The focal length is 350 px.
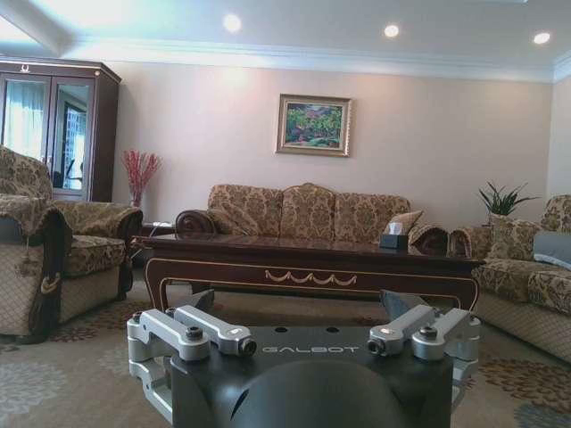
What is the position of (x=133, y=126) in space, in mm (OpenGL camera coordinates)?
(-1633, 995, -3844)

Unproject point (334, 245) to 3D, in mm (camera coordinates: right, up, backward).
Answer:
(301, -168, -1990)

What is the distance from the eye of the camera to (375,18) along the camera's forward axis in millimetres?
3197

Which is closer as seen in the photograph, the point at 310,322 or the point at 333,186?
the point at 310,322

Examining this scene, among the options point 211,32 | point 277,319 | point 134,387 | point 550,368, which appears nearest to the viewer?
point 134,387

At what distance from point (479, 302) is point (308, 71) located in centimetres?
281.9

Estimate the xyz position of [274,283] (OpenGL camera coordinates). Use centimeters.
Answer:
(-3.4, -33.4, -174.0)

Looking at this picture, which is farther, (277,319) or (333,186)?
(333,186)

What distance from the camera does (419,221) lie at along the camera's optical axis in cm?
372.0

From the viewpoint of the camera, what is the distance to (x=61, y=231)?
164.3cm

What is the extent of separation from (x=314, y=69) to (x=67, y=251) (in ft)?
10.180

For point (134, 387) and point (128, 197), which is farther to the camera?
point (128, 197)

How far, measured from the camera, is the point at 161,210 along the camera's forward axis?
12.598 ft

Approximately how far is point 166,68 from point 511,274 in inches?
147.51

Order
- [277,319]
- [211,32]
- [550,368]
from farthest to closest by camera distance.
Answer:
[211,32] > [277,319] > [550,368]

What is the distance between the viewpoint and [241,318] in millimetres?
2186

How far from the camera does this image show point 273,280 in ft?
5.713

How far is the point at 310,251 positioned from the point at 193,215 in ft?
4.894

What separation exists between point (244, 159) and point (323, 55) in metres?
1.423

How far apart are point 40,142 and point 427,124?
404.8cm

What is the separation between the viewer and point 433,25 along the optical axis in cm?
325.0

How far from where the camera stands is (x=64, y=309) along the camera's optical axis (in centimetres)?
176.3

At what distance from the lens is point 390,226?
212.0 centimetres
